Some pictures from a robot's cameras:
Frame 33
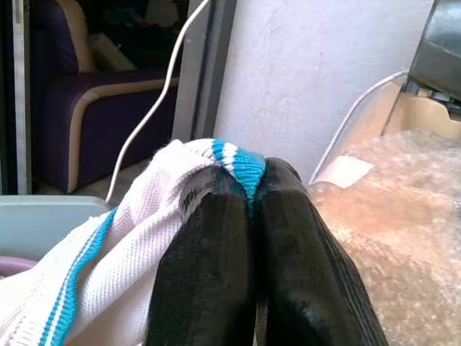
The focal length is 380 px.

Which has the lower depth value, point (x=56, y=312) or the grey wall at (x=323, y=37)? That's point (x=56, y=312).
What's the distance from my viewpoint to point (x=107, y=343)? Roughly 9.6 cm from the viewpoint.
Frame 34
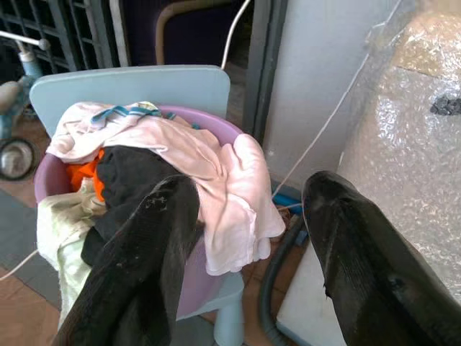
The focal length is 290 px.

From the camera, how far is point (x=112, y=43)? Estimated at 125.4 cm.
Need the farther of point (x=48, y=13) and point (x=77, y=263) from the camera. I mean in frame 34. Point (x=48, y=13) is deeper.
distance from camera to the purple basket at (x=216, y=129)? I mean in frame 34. Roughly 57.7 cm from the viewpoint.
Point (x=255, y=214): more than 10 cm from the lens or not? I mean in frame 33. no
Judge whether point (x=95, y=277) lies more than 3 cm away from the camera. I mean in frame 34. yes
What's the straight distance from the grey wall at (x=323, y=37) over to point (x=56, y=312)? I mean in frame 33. Close to 77.3 cm.
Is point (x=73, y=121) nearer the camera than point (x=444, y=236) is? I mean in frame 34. no
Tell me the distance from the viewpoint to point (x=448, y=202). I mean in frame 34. Close to 33.3 cm.
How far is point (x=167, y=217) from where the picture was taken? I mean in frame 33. Depth: 9.2 cm.
